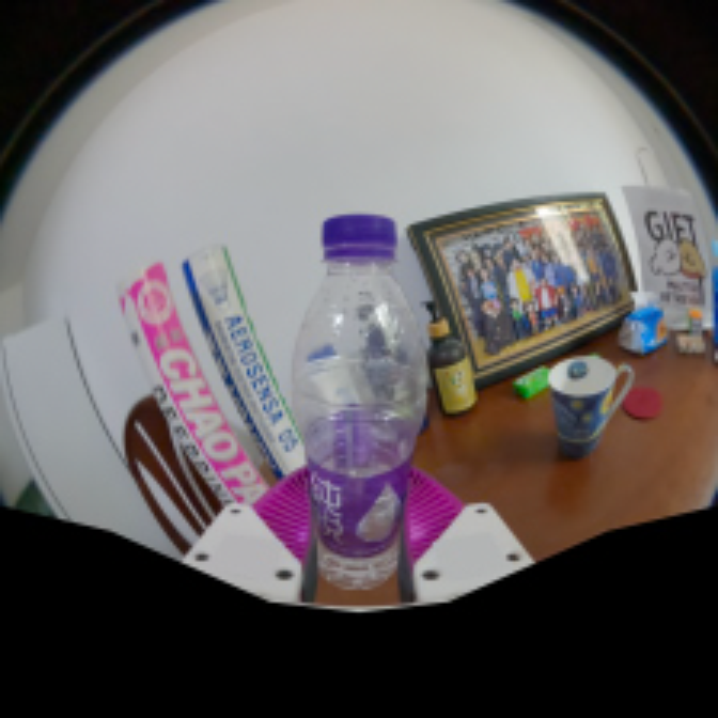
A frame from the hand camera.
[request] I want to know how far pixel (242, 232) is from the camera. Answer in mm.
[reply] 533 mm
[request] Taking 200 mm as the threshold, is pixel (443, 325) beyond it from the camera? (Y/N)
[reply] Y
[request] If I'm looking through this camera, how far away is pixel (508, 472) (mm)?
[reply] 300 mm
[request] How far would I have to move to get from the yellow label at (453, 373) to pixel (258, 245) in a straight line (mm)?
[reply] 472 mm
